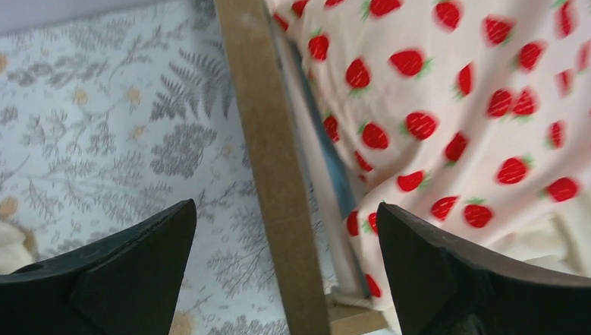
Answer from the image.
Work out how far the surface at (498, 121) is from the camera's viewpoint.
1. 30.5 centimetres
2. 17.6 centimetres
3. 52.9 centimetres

2

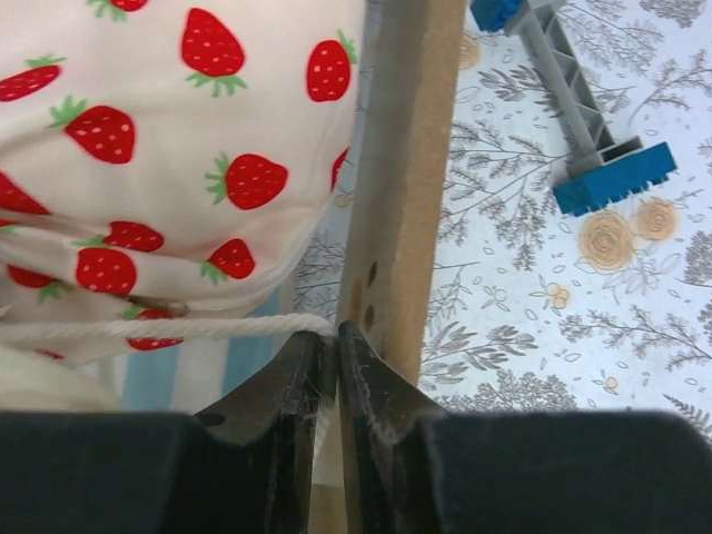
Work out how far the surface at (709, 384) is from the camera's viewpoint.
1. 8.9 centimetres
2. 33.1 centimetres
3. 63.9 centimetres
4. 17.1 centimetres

2

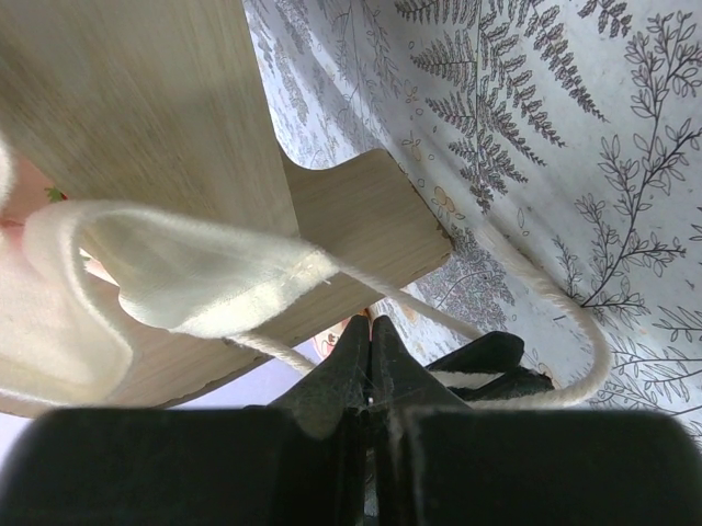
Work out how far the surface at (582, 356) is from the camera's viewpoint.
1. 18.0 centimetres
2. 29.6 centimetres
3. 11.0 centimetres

1

